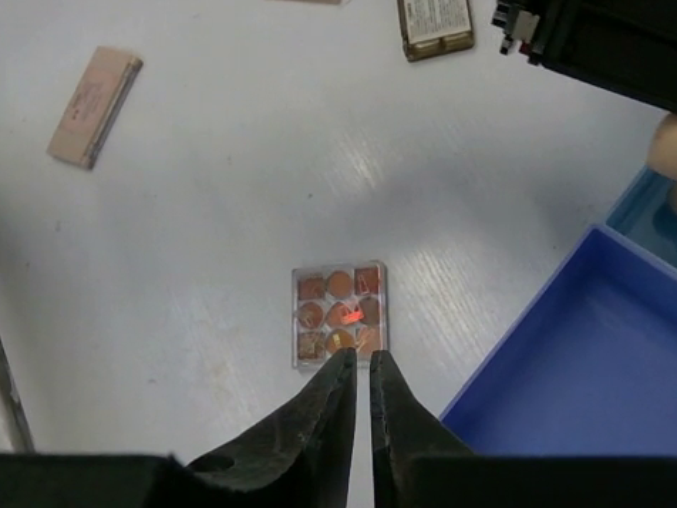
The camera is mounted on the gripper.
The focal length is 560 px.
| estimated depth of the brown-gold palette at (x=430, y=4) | 40.9 centimeters |
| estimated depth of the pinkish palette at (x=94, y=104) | 47.0 centimeters |
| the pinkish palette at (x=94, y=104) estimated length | 10.9 centimeters |
